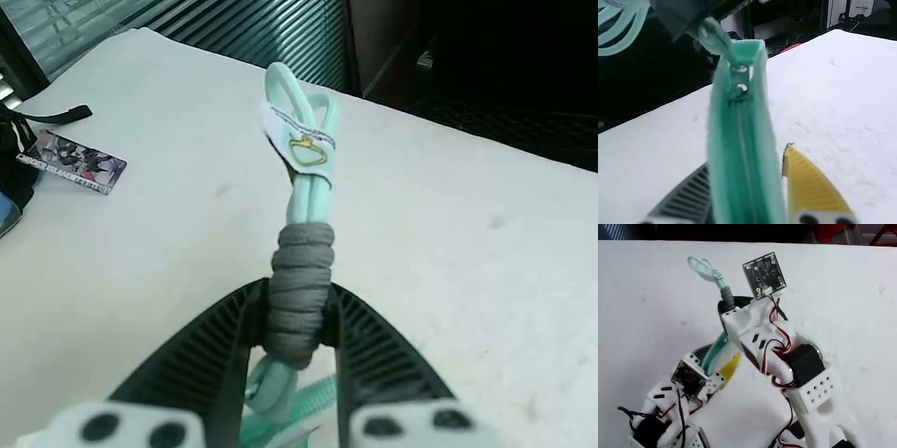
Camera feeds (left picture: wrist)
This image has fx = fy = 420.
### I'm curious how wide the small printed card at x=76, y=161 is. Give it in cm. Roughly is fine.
Looks like 4 centimeters.

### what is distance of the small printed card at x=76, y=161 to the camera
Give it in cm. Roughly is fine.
Estimated at 45 centimeters.

